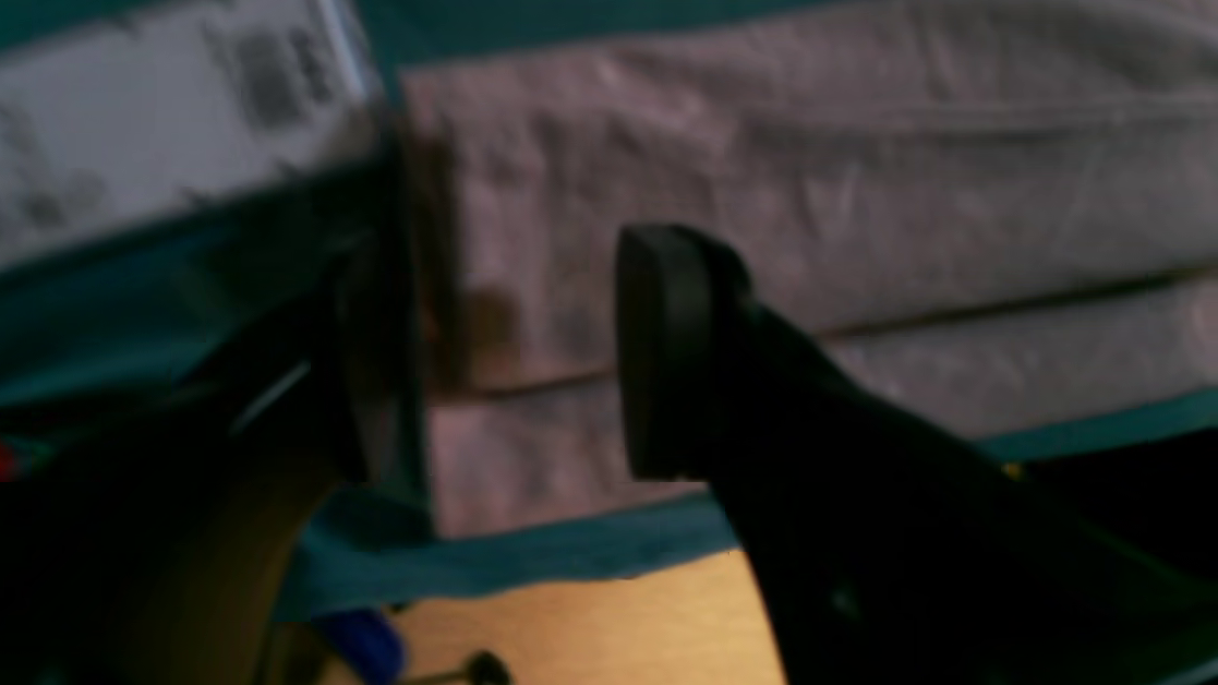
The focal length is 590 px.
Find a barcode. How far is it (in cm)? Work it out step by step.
Pixel: (261, 58)
Edges: (252, 33), (279, 126)
Span in the image = √((279 − 252)² + (126 − 33)²) = 97 px
Real span ≈ 2.3 cm
Distance from the camera = focal length × real span ÷ span in the image = 590 × 2.3 ÷ 97 = 14.0 cm
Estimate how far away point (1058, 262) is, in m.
0.166
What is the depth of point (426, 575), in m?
0.172
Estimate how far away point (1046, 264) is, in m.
0.166
